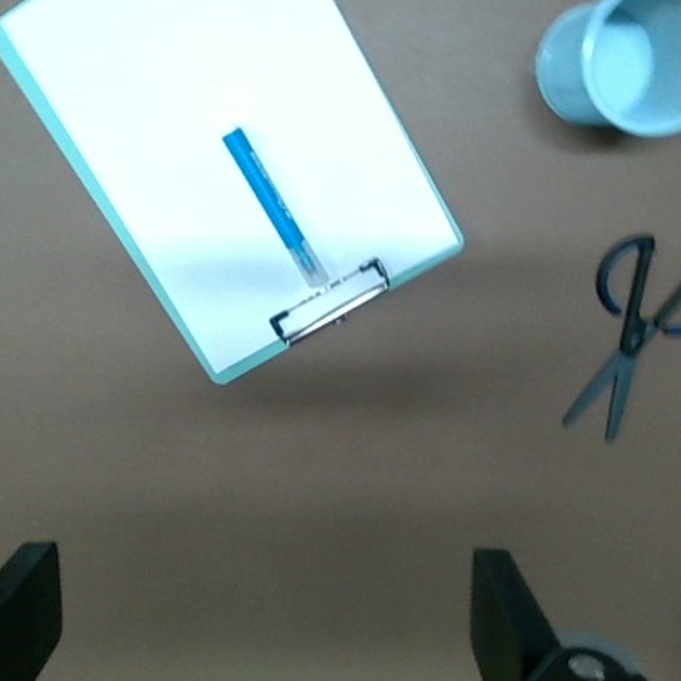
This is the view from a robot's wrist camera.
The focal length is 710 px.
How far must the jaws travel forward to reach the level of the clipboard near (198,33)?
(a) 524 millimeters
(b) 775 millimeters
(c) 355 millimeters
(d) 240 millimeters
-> c
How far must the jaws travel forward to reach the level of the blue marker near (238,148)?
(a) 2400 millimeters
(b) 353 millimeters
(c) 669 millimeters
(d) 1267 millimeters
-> b
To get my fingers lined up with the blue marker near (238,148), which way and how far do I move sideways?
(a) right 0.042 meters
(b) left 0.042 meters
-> b
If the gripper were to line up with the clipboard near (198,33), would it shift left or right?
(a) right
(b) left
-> b
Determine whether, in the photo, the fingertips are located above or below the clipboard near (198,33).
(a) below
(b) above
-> a
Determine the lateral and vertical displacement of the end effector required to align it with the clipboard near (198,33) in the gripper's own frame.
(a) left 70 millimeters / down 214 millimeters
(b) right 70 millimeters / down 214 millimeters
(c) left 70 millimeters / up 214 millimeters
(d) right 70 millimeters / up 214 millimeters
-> c
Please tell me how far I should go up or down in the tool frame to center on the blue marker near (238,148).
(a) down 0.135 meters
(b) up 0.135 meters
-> b
